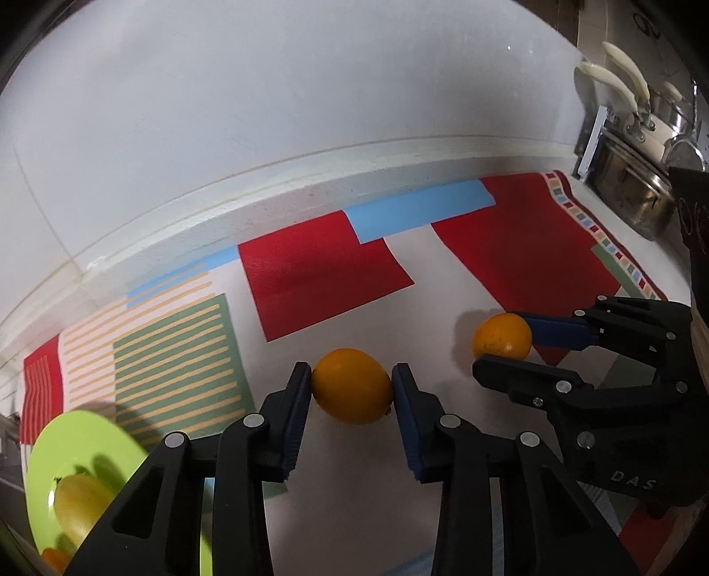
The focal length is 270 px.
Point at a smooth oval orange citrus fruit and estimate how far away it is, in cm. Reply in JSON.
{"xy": [350, 387], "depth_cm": 10.8}
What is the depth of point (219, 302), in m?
0.172
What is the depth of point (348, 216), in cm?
21.0
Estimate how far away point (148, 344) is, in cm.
15.2
